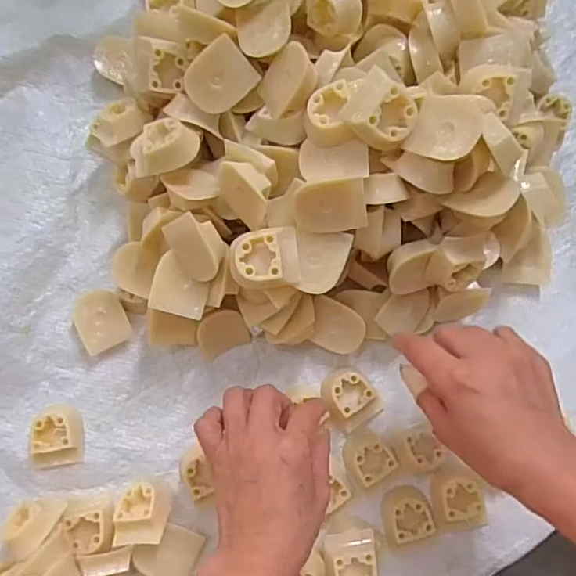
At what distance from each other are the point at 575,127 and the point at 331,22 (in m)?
0.252

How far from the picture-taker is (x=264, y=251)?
344 mm

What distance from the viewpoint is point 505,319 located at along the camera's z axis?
43.3 centimetres

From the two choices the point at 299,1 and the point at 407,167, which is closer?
the point at 407,167

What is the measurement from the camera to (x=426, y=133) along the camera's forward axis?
339 mm

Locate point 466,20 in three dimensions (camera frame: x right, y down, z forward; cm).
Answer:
(12.2, -18.2, 35.9)

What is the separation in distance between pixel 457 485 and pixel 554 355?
0.447 feet

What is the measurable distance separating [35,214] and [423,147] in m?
0.313

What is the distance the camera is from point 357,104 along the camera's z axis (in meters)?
0.328

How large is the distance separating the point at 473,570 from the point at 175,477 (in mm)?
243

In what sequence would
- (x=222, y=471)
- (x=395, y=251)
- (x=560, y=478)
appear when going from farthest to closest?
(x=395, y=251) → (x=222, y=471) → (x=560, y=478)

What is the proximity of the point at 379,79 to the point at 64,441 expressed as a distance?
1.127 ft

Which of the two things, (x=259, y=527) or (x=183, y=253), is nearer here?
(x=259, y=527)

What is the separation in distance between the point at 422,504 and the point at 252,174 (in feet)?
0.902

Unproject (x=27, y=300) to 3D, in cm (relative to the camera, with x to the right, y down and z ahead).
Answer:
(-21.0, 1.0, 42.4)

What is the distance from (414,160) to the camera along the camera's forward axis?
0.343 m

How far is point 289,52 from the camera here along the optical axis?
355 mm

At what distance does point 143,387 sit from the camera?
426mm

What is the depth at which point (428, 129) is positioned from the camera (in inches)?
13.33

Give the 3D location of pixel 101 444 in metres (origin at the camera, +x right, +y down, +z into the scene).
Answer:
(-0.147, 0.124, 0.415)

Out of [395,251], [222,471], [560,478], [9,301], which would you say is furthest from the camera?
[9,301]

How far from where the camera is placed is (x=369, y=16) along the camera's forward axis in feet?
1.314

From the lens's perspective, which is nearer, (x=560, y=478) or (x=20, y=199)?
(x=560, y=478)
